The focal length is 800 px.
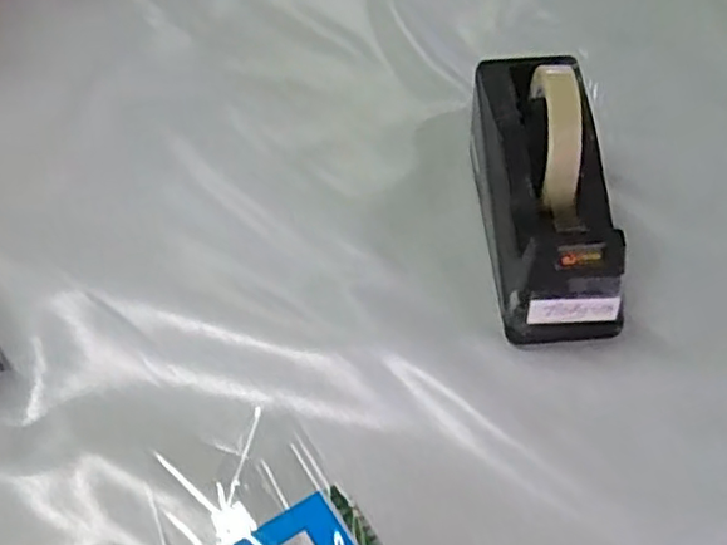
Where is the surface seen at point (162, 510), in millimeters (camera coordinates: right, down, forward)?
(-113, 135, 459)

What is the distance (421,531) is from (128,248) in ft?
1.055

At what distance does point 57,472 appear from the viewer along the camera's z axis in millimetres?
479

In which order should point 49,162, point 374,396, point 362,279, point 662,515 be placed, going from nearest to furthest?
1. point 662,515
2. point 374,396
3. point 362,279
4. point 49,162

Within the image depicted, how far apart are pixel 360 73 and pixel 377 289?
0.252m

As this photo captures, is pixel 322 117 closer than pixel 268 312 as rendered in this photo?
No

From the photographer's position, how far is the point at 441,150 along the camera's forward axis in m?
0.660

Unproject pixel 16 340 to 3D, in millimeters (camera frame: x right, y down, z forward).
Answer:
(-239, 47, 566)

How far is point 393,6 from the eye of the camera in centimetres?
79.6

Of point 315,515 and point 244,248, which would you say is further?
point 244,248

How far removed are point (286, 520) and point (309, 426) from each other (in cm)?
9.8

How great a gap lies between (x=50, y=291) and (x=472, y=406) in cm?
32.2

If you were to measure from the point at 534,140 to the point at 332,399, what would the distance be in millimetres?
221

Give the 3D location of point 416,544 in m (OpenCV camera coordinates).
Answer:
(0.030, 0.153, 0.451)

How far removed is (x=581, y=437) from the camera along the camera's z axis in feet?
1.598

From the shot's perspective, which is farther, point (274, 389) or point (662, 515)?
point (274, 389)

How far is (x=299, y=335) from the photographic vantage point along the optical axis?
558 millimetres

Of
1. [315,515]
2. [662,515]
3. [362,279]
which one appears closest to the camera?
[315,515]

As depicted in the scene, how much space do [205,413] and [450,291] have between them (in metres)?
0.187

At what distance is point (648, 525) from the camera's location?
1.447ft

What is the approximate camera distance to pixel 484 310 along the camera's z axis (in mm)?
555

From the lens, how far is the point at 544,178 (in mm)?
525

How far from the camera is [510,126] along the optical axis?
54.9 cm
